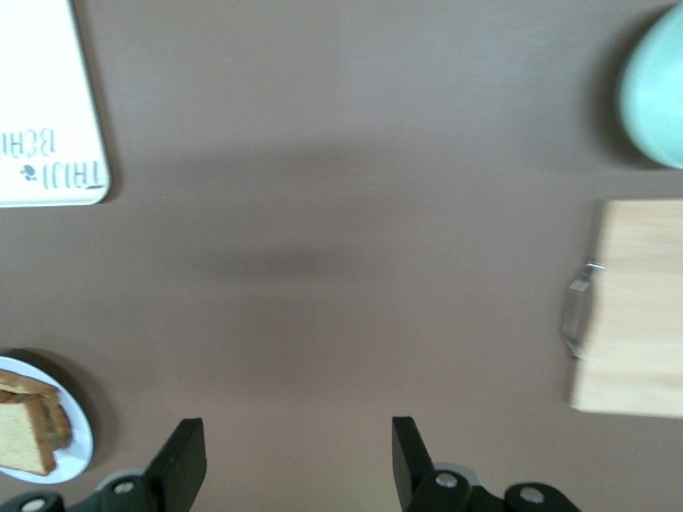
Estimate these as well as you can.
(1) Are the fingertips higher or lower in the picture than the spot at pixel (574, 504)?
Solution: higher
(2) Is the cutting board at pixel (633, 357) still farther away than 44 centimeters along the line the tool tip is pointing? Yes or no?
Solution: no
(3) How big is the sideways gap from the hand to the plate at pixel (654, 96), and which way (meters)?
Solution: 0.293 meters right
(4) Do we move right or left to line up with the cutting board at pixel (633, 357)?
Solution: right
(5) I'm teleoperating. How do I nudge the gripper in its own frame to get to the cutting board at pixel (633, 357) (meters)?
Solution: 0.336 meters right, 0.062 meters down and 0.285 meters forward
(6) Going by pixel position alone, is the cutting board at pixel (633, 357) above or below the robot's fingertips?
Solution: above
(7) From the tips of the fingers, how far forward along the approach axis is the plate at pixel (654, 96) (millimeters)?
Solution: 229 millimeters
